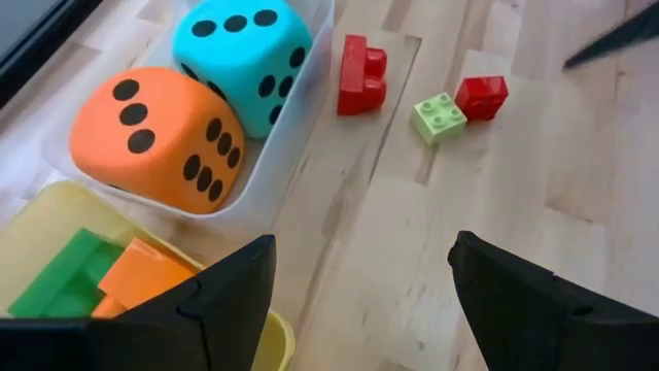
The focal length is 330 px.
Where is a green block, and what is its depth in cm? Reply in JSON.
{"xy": [439, 115], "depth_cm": 26.4}
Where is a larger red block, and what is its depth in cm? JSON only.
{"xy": [359, 75], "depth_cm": 27.5}
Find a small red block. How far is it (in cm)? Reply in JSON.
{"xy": [482, 95], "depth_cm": 25.9}
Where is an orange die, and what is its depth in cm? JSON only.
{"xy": [161, 139], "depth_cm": 19.3}
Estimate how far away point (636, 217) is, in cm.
24.4
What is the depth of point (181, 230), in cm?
26.0
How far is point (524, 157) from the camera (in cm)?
27.0
